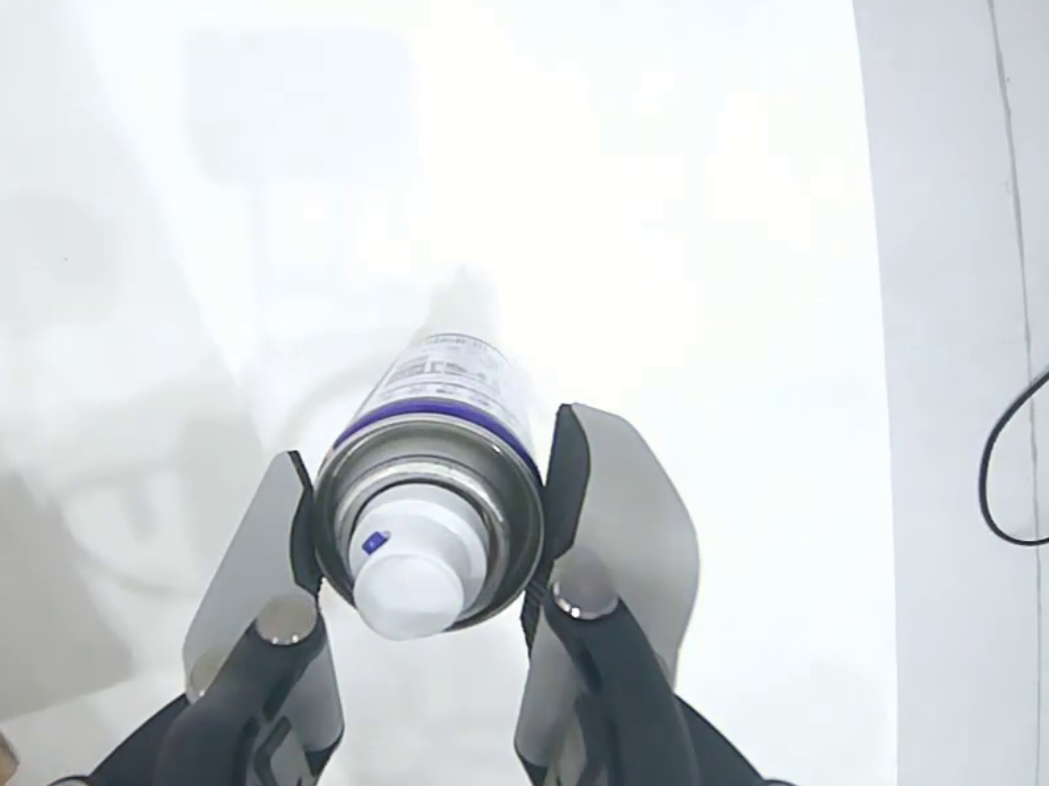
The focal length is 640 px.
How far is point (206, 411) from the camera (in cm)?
22.1
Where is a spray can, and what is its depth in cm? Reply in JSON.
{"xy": [428, 489], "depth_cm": 9.7}
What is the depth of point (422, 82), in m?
0.182
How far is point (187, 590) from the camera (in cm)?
24.8
